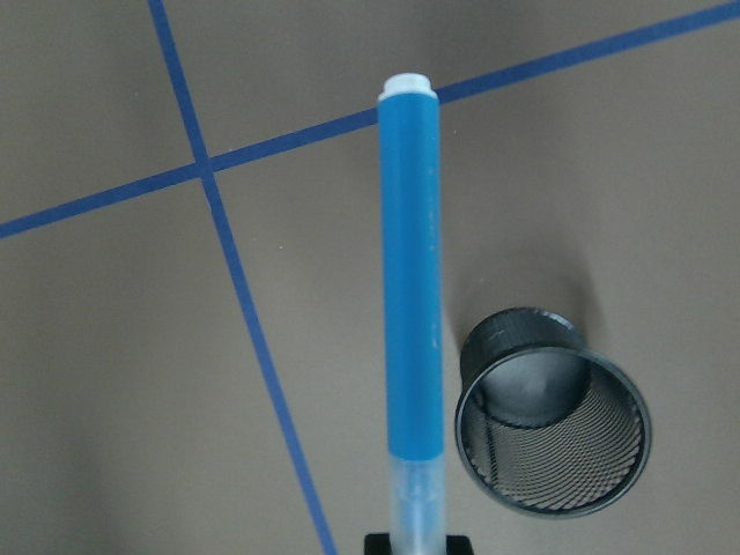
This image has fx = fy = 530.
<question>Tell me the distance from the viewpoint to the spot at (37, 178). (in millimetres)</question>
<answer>400 millimetres</answer>
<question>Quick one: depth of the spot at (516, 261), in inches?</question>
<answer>13.5 inches</answer>
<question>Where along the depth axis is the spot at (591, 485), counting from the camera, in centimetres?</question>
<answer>27.6 centimetres</answer>
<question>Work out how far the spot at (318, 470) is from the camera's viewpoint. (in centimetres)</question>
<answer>39.4 centimetres</answer>
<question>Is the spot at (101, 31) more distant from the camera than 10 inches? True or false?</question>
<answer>True</answer>
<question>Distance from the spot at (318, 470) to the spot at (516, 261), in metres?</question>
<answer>0.208 metres</answer>
